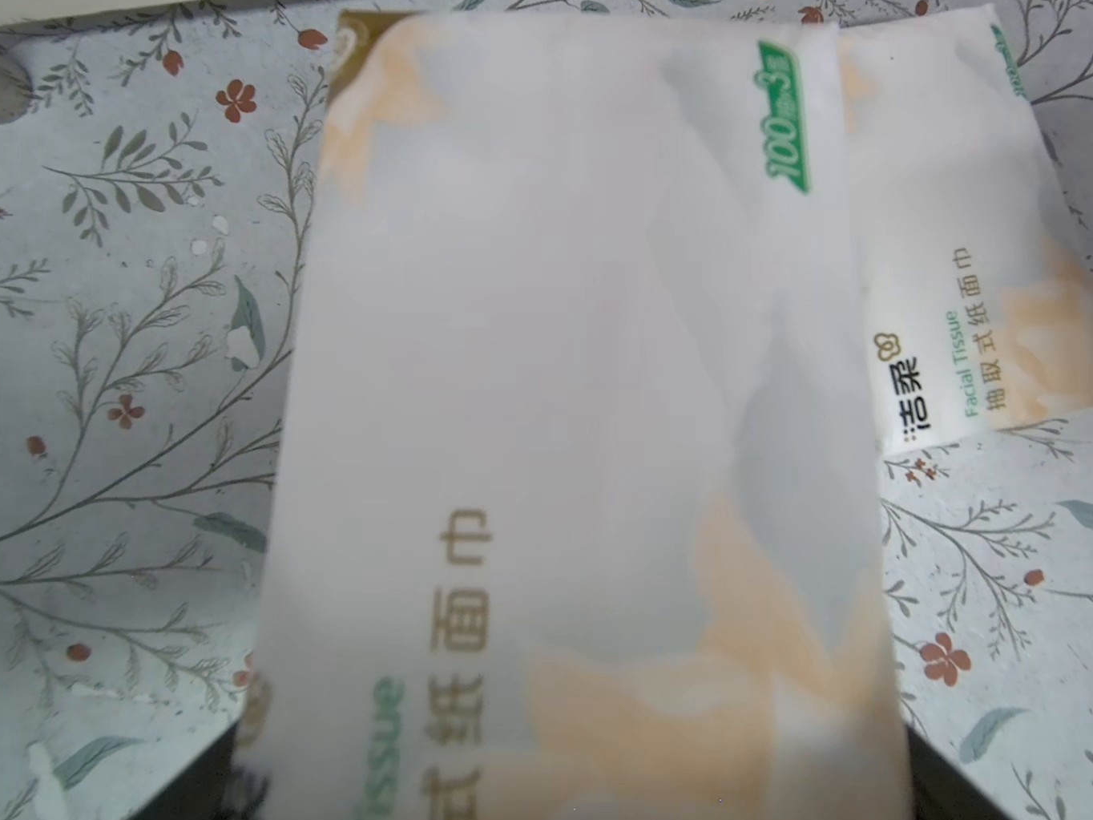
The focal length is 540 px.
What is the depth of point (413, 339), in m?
0.070
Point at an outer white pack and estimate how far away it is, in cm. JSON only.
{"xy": [990, 345], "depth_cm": 15.7}
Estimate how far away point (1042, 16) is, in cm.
24.2
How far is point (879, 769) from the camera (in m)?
0.060
